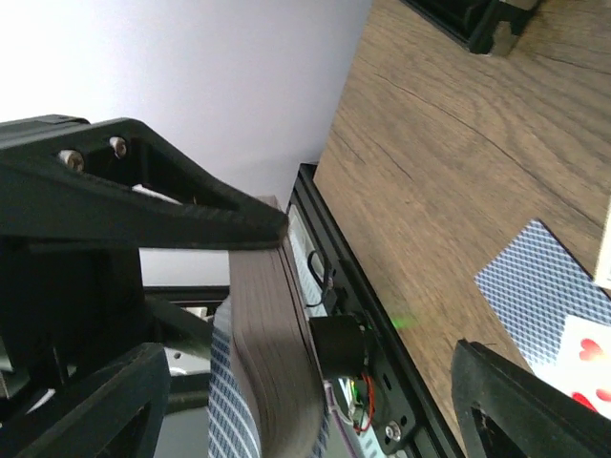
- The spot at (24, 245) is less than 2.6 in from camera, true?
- No.
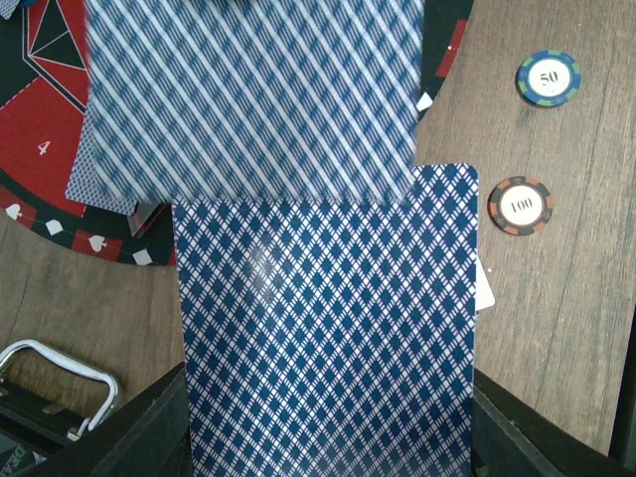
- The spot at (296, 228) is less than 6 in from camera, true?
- Yes.
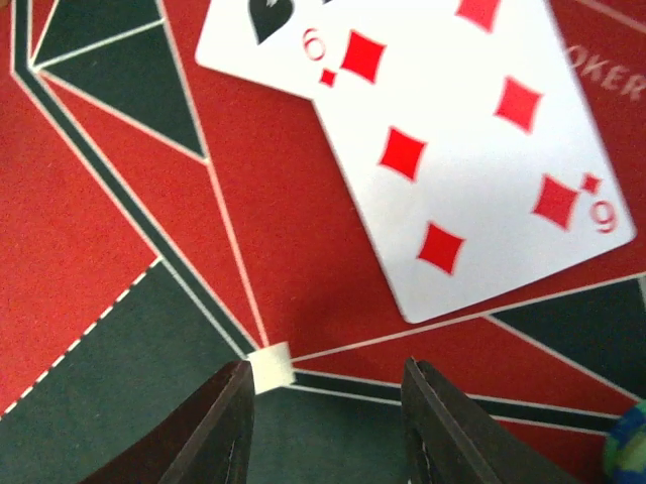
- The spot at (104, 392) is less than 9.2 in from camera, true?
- Yes.
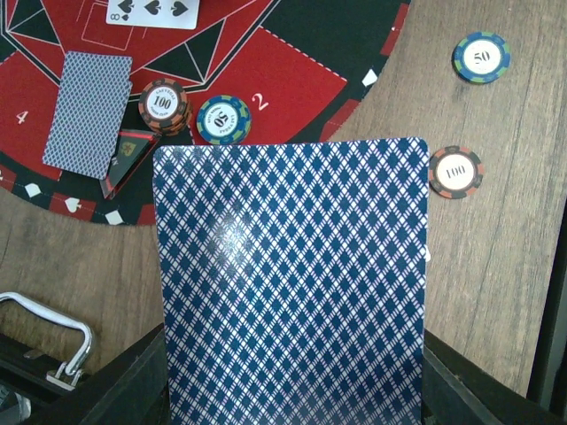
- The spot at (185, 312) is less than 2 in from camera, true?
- No.
